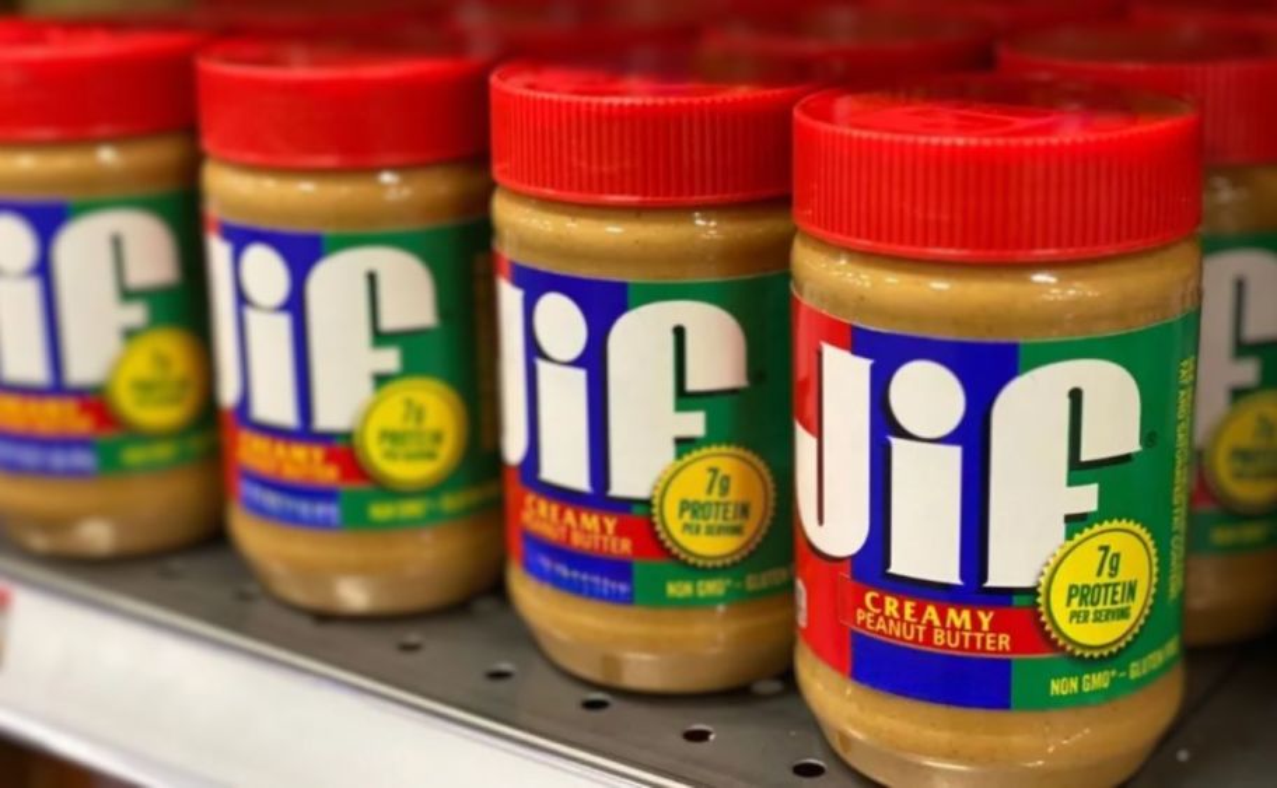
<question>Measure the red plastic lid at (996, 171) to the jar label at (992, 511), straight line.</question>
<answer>Roughly 0.065 m.</answer>
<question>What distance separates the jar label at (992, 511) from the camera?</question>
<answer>Somewhere near 0.525 m.</answer>
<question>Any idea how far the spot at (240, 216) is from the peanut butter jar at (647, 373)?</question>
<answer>I get 0.116 m.</answer>
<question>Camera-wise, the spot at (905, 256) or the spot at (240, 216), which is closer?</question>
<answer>The spot at (905, 256) is closer.</answer>
